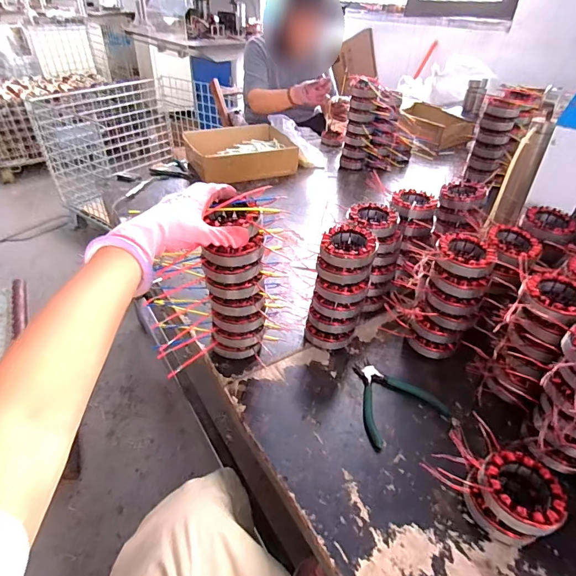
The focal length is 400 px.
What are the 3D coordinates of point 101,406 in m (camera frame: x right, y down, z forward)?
(-0.577, 0.366, 1.227)

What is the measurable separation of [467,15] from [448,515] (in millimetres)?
2281

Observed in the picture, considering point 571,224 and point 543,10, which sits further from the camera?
point 543,10

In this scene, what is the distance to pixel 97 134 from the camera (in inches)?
80.26

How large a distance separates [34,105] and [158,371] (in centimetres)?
153.8

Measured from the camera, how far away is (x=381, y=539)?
45.2 cm

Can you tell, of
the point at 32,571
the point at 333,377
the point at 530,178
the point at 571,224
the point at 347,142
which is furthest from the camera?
the point at 347,142

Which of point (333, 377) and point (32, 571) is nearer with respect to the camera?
point (333, 377)

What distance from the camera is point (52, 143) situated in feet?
6.50

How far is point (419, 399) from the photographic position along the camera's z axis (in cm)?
60.5

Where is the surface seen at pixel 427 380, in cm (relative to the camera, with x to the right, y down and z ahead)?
(22.4, 14.9, 63.4)

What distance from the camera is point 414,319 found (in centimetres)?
66.8

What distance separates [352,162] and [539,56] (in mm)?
1334

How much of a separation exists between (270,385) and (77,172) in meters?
1.97

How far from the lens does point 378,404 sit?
1.957ft

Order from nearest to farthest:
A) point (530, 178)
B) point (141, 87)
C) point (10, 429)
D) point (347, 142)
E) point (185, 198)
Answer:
point (10, 429) → point (185, 198) → point (530, 178) → point (347, 142) → point (141, 87)

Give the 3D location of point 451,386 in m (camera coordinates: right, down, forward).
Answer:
(0.261, 0.157, 0.628)

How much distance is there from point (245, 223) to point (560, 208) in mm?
596

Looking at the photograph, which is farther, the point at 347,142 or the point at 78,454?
the point at 347,142

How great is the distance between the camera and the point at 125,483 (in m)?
1.05

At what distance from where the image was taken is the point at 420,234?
0.73 m

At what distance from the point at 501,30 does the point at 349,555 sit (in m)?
2.38

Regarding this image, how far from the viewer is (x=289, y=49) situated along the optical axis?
158.0 centimetres
